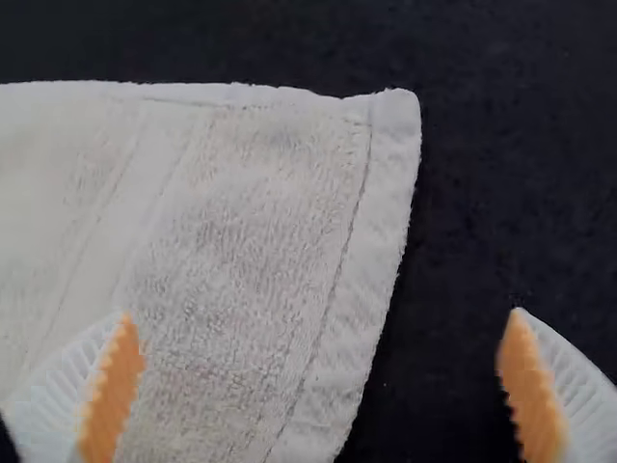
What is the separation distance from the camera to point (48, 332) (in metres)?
0.14

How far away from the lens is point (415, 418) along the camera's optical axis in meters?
0.11

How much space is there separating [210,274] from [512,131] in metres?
0.10

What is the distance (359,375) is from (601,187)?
8.7 cm

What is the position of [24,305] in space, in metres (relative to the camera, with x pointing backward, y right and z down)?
(-0.143, -0.092, 0.020)

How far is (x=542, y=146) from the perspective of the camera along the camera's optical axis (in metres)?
0.14

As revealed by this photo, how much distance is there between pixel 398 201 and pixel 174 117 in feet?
0.26

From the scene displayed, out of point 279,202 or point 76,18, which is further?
point 76,18

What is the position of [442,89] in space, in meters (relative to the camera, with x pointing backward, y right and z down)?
(-0.157, 0.040, -0.048)

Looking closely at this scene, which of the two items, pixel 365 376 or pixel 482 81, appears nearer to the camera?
pixel 365 376

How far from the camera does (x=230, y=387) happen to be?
12.2 centimetres

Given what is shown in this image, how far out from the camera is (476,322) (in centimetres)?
12.1

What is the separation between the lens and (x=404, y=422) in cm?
11.3

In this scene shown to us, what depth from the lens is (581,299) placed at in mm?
118

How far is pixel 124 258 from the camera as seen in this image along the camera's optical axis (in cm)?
14.2

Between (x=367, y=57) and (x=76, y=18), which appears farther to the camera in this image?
(x=76, y=18)

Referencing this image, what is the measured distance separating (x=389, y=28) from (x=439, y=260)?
0.09m

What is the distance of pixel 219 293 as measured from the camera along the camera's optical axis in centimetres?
13.2

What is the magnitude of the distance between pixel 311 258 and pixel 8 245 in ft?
0.35

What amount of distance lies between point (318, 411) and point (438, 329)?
34mm

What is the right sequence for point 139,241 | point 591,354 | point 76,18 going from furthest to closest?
point 76,18, point 139,241, point 591,354

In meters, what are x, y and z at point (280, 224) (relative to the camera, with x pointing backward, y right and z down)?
(-0.139, -0.009, -0.005)

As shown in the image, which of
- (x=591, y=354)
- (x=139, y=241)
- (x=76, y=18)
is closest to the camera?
(x=591, y=354)
